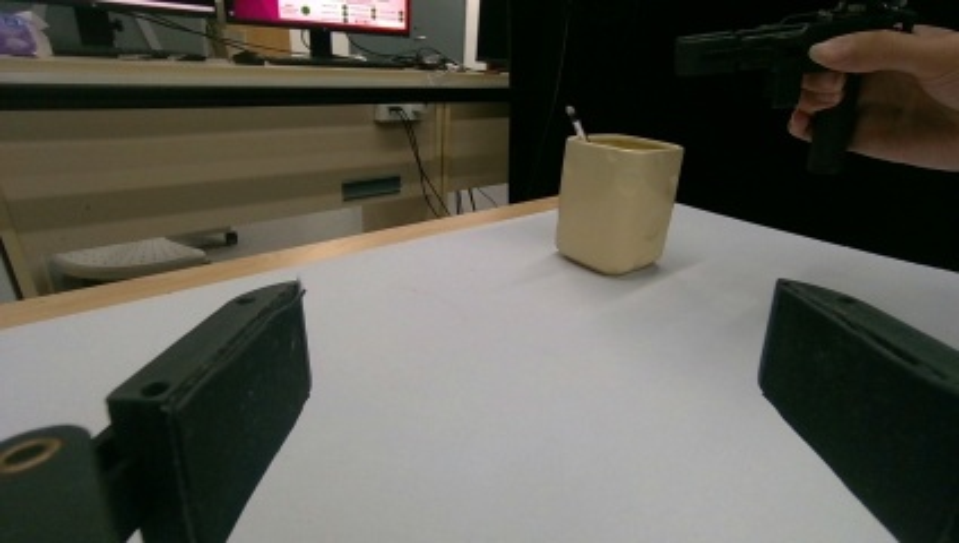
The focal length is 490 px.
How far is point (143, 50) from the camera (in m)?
1.40
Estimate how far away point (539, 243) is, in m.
0.50
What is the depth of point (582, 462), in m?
0.23
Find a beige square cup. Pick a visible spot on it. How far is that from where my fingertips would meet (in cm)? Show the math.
Where the fingertips would meet: pixel (522, 304), depth ≈ 11.4 cm
Beige square cup: pixel (620, 168), depth ≈ 38.9 cm
Ahead = object depth − fingertip depth = 38.9 − 11.4 = 27.5 cm
Right of the fingertips ≈ 10.2 cm
Down from the fingertips ≈ -8.9 cm
Straight-line distance = √(ahead² + right² + down²) = √(27.5² + 10.2² + (-8.9)²) = 30.7 cm
